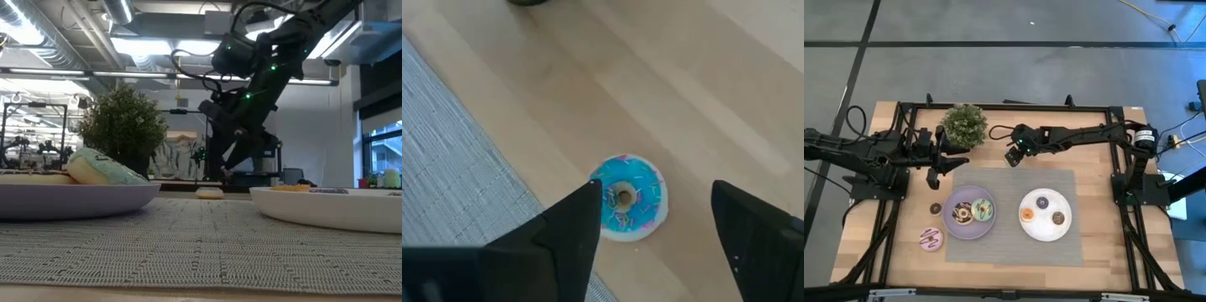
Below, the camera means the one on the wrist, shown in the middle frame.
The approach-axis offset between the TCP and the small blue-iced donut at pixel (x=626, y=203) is 4 centimeters.
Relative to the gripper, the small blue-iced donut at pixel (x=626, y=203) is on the left.
